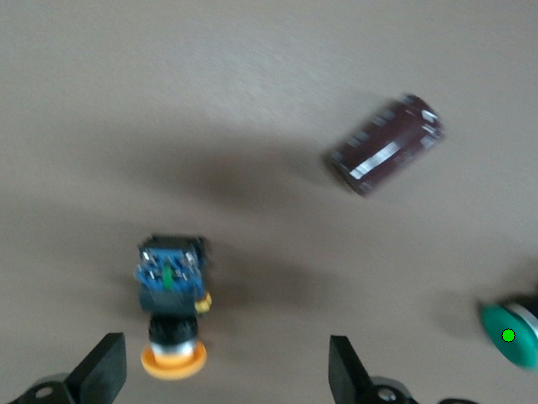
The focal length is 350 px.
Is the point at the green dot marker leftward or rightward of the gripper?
right
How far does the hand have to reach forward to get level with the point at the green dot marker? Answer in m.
~0.036 m
